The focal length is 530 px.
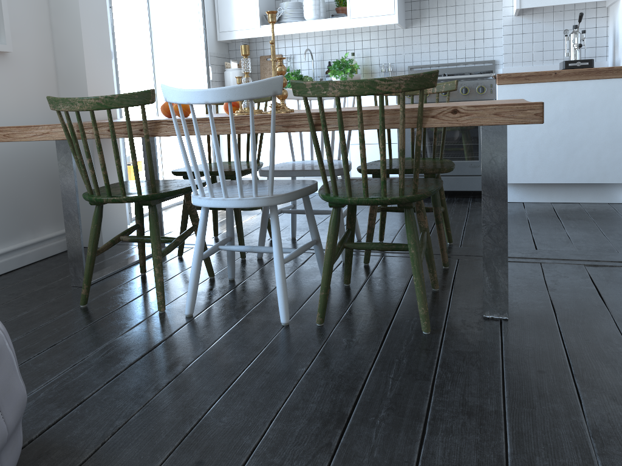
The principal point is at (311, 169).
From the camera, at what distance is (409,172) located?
2.34 meters

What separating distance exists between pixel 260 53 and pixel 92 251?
3204mm

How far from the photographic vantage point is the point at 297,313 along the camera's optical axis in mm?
1923

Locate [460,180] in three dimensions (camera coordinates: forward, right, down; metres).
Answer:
(3.89, 1.09, 0.08)

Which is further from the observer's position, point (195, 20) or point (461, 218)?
point (195, 20)

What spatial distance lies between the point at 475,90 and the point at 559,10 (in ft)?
3.17

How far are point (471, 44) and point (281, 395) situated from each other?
12.0 ft

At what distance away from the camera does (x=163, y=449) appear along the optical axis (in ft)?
3.90

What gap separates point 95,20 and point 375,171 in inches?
70.9

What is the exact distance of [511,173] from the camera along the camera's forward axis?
11.8 feet

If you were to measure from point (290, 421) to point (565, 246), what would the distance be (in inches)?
72.9

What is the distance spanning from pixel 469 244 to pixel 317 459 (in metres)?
1.77

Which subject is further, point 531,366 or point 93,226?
point 93,226

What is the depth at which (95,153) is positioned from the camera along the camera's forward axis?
9.70ft

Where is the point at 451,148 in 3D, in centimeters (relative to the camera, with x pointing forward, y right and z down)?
(389, 102, -15)

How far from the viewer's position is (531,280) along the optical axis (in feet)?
7.02

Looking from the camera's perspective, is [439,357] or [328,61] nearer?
[439,357]

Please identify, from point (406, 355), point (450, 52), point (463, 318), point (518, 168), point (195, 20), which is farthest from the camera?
point (195, 20)

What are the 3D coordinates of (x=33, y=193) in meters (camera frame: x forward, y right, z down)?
(2.80, -1.45, 0.13)

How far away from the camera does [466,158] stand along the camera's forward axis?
386cm

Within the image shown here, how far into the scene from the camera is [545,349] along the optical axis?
61.5 inches

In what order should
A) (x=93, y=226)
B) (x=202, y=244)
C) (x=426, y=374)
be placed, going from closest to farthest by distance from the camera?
(x=426, y=374)
(x=202, y=244)
(x=93, y=226)

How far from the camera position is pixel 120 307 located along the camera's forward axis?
2.07 meters
